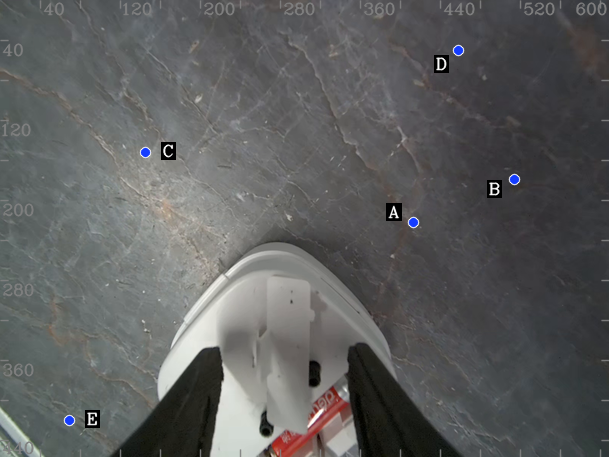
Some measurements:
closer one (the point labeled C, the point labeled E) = point labeled C
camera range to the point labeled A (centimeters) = 14
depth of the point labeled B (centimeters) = 14
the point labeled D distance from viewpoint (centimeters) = 12
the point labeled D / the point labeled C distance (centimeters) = 16
